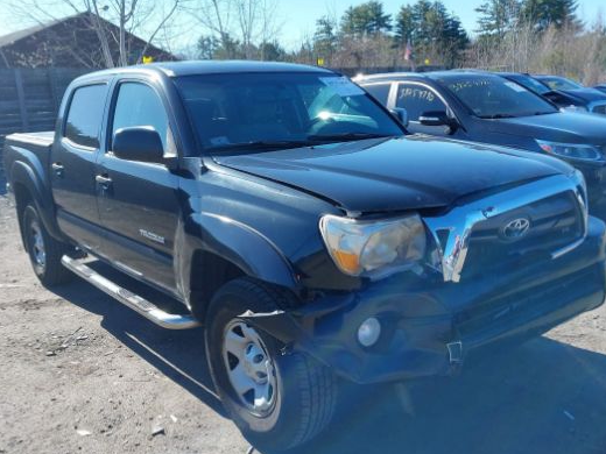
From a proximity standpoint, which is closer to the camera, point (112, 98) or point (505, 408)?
point (505, 408)

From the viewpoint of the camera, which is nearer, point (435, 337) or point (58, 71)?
point (435, 337)

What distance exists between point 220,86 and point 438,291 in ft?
6.95

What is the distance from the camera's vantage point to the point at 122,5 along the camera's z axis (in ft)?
43.3

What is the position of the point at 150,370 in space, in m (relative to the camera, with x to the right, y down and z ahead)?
(-1.03, 0.98, 4.40)

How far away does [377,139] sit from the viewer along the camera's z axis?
426 centimetres

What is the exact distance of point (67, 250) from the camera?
6.06 m

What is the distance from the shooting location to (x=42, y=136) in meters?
6.24

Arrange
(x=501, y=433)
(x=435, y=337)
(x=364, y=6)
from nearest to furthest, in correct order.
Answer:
(x=435, y=337) → (x=501, y=433) → (x=364, y=6)

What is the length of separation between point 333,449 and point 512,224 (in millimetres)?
1458

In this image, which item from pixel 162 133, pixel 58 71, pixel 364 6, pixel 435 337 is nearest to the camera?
pixel 435 337

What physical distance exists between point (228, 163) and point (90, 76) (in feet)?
7.67

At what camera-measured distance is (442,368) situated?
9.32ft

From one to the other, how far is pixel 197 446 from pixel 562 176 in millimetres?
2422

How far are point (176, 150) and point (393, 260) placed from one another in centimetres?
161

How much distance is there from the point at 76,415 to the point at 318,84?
9.03 feet

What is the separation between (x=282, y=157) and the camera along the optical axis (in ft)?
12.0

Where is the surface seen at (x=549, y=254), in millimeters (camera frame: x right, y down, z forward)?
(1256, 140, 3333)

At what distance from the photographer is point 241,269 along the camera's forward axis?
10.6 feet

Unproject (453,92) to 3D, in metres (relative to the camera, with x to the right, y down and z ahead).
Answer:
(1.71, -1.53, 7.44)

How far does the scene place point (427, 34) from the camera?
183 feet

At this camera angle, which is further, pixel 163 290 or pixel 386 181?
pixel 163 290

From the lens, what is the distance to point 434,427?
137 inches
